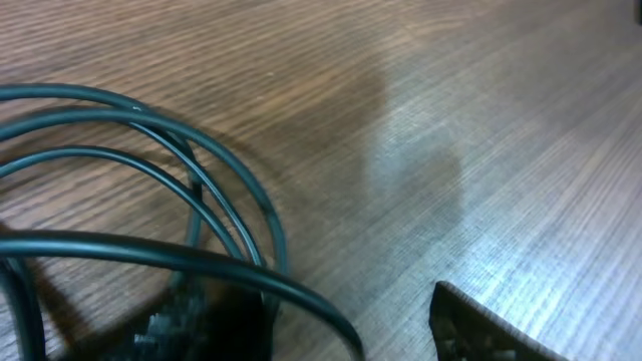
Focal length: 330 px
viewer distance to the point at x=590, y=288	181 mm
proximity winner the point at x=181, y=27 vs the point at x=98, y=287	the point at x=98, y=287
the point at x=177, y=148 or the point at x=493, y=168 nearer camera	the point at x=177, y=148
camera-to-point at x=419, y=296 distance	140 mm
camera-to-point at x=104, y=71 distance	116 mm
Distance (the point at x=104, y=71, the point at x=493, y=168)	184 mm
